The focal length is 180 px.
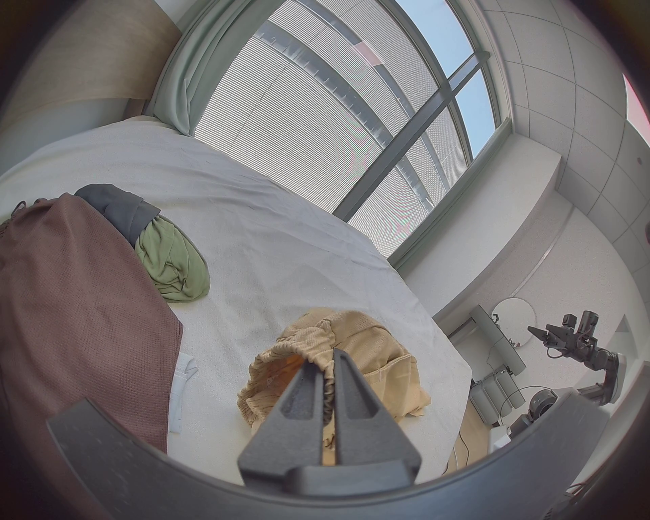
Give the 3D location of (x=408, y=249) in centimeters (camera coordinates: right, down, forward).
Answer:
(101.6, -13.5, 200.2)

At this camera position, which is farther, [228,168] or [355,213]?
[355,213]

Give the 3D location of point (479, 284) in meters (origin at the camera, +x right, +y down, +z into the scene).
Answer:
(1.958, 0.301, 1.771)

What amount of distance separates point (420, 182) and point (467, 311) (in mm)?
1793

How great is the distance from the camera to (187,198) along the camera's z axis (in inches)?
13.18

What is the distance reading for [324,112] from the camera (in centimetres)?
96.5

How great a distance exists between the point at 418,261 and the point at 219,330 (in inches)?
88.26

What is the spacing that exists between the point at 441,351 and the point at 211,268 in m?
0.94

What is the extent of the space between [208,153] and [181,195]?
52.6 centimetres

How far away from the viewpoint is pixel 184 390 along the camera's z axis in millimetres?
124

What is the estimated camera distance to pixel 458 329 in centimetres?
194.8

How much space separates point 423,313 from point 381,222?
105.8 cm

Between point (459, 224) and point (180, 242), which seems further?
point (459, 224)

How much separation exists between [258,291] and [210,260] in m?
0.10

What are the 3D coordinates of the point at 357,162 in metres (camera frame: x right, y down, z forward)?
(0.275, -0.824, 1.345)

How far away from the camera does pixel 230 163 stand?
0.74 meters

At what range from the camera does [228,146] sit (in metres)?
0.87

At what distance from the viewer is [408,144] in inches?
48.39

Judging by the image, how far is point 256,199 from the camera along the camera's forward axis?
0.62m

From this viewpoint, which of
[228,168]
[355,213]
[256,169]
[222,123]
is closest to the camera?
[228,168]

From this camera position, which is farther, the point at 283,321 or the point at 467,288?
the point at 467,288

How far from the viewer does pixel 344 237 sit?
1.04m

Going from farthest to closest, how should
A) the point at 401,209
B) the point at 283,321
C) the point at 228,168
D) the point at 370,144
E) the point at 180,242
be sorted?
the point at 401,209 → the point at 370,144 → the point at 228,168 → the point at 283,321 → the point at 180,242
